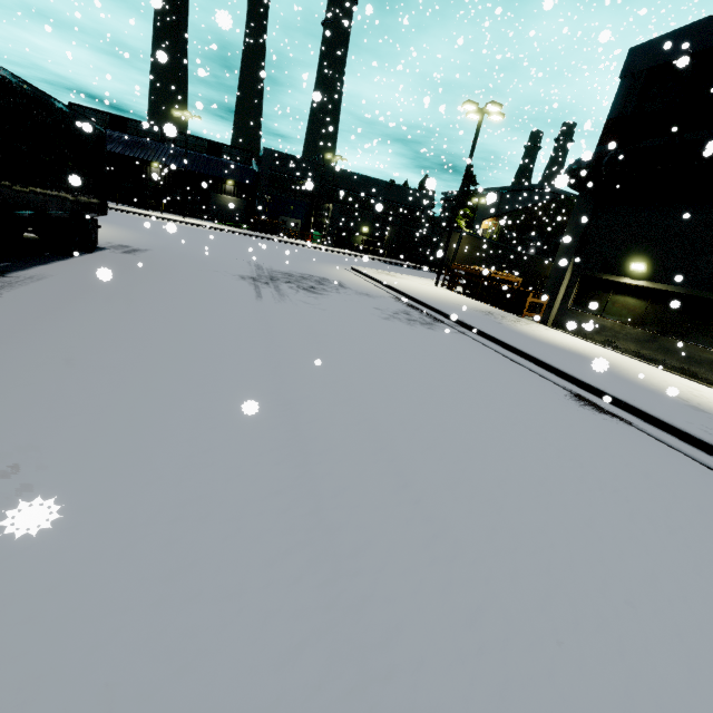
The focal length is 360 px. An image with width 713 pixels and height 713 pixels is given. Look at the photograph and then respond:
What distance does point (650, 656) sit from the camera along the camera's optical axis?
2453 mm

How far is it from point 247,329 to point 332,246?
38496mm

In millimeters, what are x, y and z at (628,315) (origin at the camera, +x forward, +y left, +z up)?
(13484, -10303, 1538)

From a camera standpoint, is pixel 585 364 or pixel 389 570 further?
pixel 585 364

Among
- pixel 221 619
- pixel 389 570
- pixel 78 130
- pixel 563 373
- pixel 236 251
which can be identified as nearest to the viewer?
pixel 221 619

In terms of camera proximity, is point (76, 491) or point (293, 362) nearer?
point (76, 491)

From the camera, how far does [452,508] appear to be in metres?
3.48

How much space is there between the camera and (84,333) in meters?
5.63

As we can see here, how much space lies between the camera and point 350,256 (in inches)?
1521

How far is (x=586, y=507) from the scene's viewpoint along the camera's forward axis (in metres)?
3.94

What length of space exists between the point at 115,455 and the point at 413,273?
108 feet

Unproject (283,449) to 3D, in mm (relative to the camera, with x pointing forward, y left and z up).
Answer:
(3818, 782, -996)

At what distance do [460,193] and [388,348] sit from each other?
16.5 meters

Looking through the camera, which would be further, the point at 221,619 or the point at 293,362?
the point at 293,362

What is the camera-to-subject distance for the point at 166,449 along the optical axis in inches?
136

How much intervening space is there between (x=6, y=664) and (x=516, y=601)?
3.06m

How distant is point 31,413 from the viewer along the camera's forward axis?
11.6ft

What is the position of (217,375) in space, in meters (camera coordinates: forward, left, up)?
(5.15, 2.00, -0.28)

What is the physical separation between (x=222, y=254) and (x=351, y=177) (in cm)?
3693

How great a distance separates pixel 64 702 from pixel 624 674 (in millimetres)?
3187

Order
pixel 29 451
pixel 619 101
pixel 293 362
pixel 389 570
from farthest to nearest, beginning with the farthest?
1. pixel 619 101
2. pixel 293 362
3. pixel 29 451
4. pixel 389 570

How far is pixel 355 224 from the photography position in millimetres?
43875

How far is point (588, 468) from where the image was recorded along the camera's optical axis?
4793 millimetres
